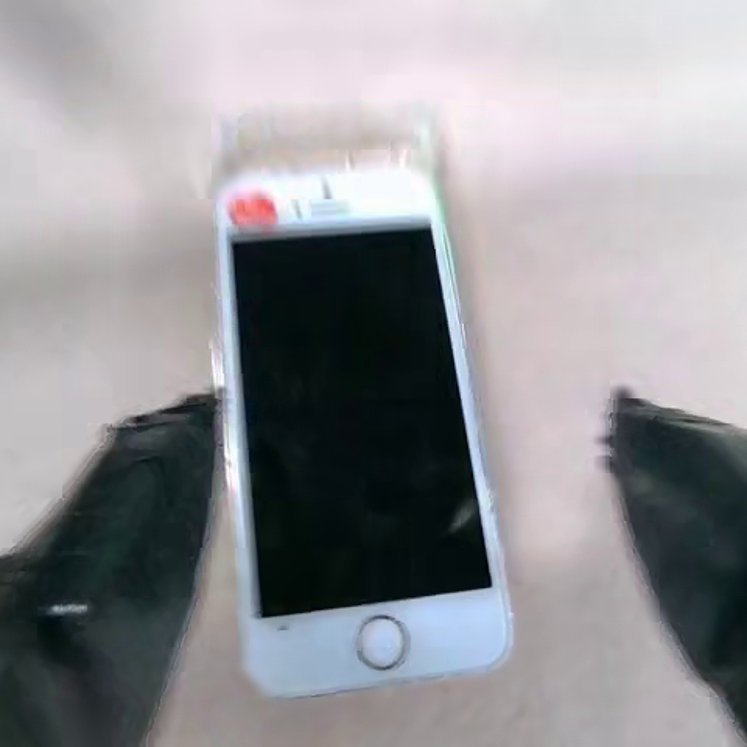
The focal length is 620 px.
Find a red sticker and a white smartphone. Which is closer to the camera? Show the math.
Red sticker: pixel (252, 209), depth: about 14.7 cm
White smartphone: pixel (369, 556), depth: about 12.6 cm
Compare the depths: 12.6 < 14.7
Closer: white smartphone
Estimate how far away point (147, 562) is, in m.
0.067
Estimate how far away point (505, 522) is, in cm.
13.4
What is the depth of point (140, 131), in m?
0.153
